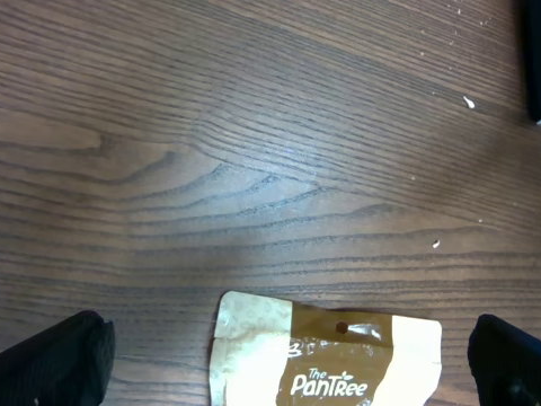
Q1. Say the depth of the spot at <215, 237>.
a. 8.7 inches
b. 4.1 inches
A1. a

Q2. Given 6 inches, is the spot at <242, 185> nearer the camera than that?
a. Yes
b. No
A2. b

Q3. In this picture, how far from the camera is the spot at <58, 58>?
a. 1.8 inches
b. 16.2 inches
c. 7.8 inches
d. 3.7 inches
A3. c

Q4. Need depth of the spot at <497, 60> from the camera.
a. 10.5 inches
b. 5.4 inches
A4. a

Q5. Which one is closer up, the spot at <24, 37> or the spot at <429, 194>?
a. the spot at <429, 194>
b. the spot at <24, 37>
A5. b

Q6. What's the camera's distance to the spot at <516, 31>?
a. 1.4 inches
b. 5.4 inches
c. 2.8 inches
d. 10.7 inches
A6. d

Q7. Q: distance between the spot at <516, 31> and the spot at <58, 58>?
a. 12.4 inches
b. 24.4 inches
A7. a

